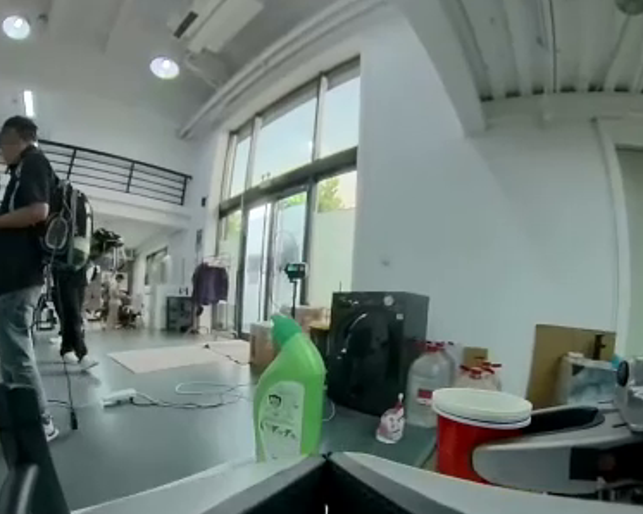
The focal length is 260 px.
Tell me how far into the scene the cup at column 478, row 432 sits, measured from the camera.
approximately 5.0 inches
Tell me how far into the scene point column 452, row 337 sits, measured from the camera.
approximately 76.7 inches
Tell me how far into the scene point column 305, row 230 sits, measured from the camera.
approximately 141.6 inches
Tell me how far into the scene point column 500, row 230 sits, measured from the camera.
approximately 73.0 inches
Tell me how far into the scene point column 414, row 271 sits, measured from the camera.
approximately 89.3 inches
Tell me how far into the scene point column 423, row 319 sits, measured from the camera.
approximately 68.3 inches
